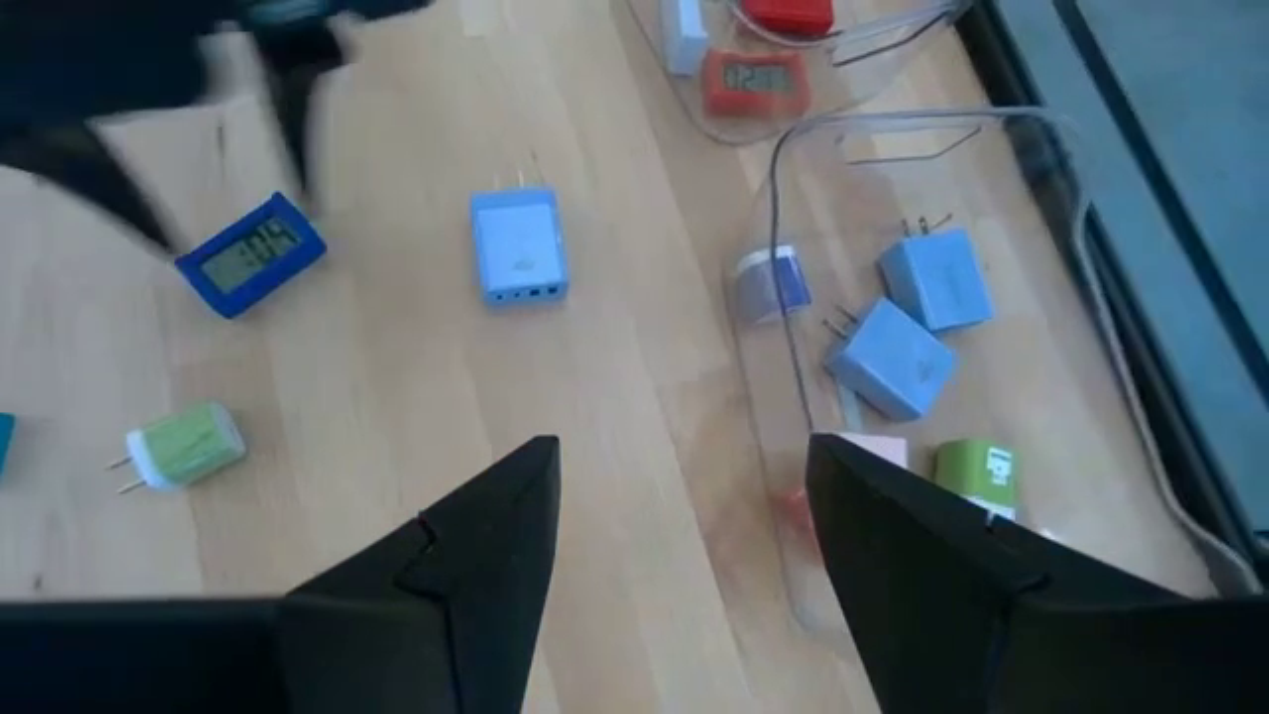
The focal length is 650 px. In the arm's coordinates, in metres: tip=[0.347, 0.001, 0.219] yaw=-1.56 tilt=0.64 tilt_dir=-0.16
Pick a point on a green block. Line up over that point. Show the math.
Green block: pixel (976, 465)
Where the gripper would land: (592, 509)
Gap right in the picture ≈ 0.199 m
Gap up in the picture ≈ 0.024 m
Picture right, in the arm's axes = (cos(yaw), sin(yaw)) = (cos(-1.56), sin(-1.56)) = (0.011, -1.000)
Picture up, in the arm's axes = (-sin(yaw), cos(yaw)) = (1.000, 0.011)
Move = gap right × picture right + gap up × picture up = 0.199 × (0.011, -1.000) + 0.024 × (1.000, 0.011) = (0.026, -0.199) m
New position = tip + move = (0.347, 0.001) + (0.026, -0.199) = (0.373, -0.198) m
Length of the move = √(0.026² + (-0.199)²) = 0.201 m
Lined up already (within 0.02 m)? 0.201 ≥ 0.02, so no
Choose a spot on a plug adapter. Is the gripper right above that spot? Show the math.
Plug adapter: pixel (518, 237)
Where the gripper would land: (592, 509)
Gap right in the picture ≈ -0.046 m
Gap up in the picture ≈ 0.138 m
Picture right, in the arm's axes = (cos(yaw), sin(yaw)) = (cos(-1.56), sin(-1.56)) = (0.011, -1.000)
Picture up, in the arm's axes = (-sin(yaw), cos(yaw)) = (1.000, 0.011)
Move = gap right × picture right + gap up × picture up = -0.046 × (0.011, -1.000) + 0.138 × (1.000, 0.011) = (0.137, 0.048) m
New position = tip + move = (0.347, 0.001) + (0.137, 0.048) = (0.484, 0.049) m
Length of the move = √(0.137² + 0.048²) = 0.145 m
Lined up (within 0.02 m)? 0.145 ≥ 0.02, so no
